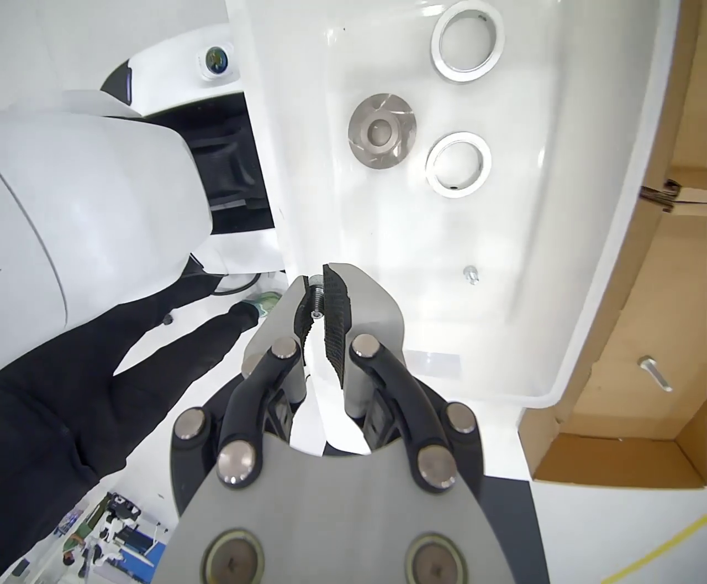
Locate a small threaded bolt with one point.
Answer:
(316, 301)

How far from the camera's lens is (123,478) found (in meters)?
4.119

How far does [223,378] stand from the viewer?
5.213 ft

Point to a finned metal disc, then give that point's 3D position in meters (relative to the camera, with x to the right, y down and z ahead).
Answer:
(383, 137), at (0.034, -0.115, 0.205)

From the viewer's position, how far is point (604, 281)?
0.143 m

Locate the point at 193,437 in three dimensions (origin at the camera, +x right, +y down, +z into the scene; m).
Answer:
(-0.037, 0.039, 0.067)

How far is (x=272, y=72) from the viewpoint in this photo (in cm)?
21.9

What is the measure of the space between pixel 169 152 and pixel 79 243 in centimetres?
13.6

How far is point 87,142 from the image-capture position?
21.5cm

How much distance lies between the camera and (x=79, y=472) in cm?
52.7

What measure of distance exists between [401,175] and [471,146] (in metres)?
0.060

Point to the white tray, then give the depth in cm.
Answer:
(525, 220), 22.1 cm

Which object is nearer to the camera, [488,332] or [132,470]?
[488,332]

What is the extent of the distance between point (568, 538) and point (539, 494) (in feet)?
2.276

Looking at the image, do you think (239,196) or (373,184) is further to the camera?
(239,196)

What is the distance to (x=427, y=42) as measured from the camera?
181 millimetres

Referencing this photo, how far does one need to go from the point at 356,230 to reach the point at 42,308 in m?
0.283

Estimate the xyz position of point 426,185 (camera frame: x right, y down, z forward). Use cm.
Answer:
(7.6, -8.7, 23.1)

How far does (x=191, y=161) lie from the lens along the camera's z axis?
0.325 meters

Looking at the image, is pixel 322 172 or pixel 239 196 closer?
pixel 322 172
